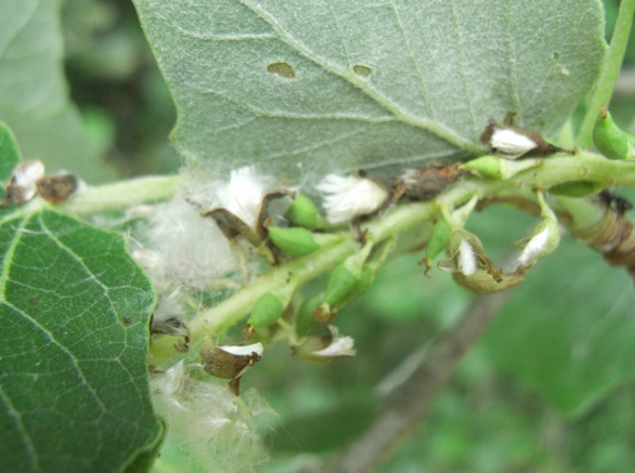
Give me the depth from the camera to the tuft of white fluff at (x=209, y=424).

8.5 cm.

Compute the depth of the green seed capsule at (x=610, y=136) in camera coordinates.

8.5 cm.

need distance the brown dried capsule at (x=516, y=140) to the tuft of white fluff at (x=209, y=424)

4.0 cm.

